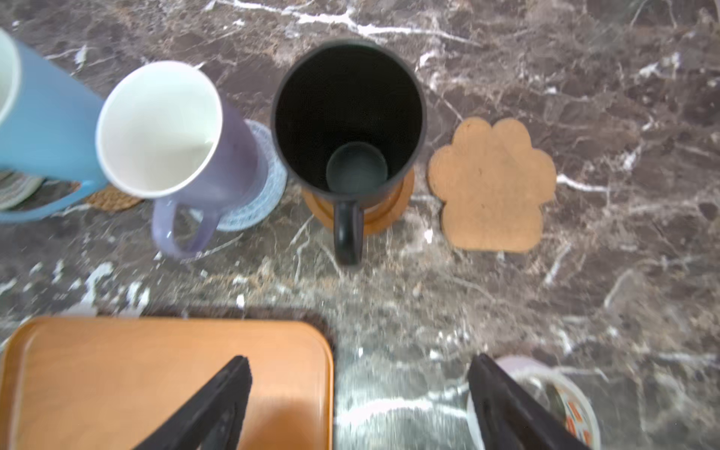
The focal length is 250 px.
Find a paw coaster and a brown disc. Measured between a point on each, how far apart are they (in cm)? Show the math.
Paw coaster: at (491, 177), depth ~ 23.8 cm
Brown disc: at (381, 214), depth ~ 23.5 cm
Gap in the image plane ~ 10.9 cm
Depth gap = 23.8 - 23.5 = 0.3 cm
Distance = sqrt(gap in the image plane**2 + depth gap**2) = sqrt(10.9**2 + 0.3**2) = 10.9 cm
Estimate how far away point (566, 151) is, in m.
0.245
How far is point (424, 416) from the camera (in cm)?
22.2
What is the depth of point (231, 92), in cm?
27.0
